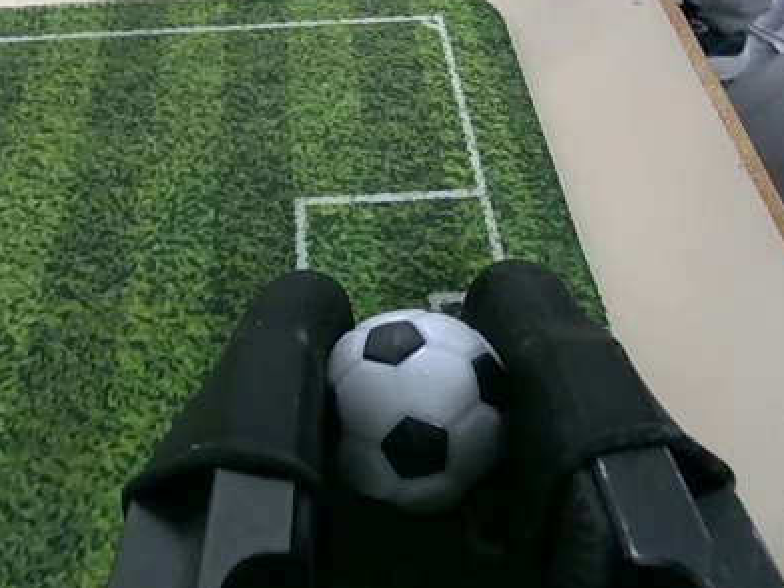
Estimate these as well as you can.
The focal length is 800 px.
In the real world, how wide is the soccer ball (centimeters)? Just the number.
1.6

